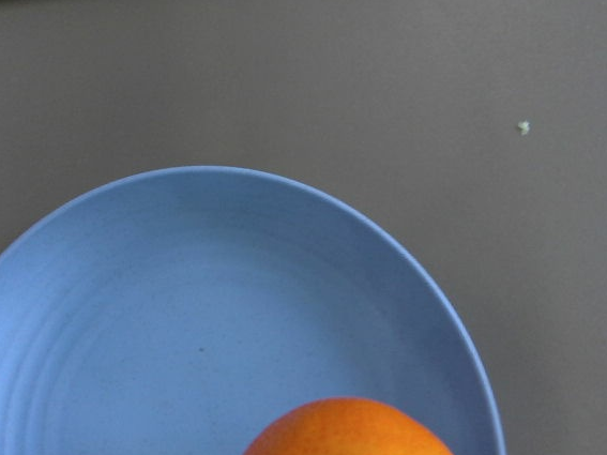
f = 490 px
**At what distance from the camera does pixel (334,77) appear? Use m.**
0.229 meters

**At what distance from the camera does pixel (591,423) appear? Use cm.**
19.3 centimeters

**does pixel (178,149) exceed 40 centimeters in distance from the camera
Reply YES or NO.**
NO

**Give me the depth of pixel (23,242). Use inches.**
7.8 inches

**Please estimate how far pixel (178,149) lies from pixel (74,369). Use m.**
0.108 meters

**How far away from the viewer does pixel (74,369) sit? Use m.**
0.218 meters

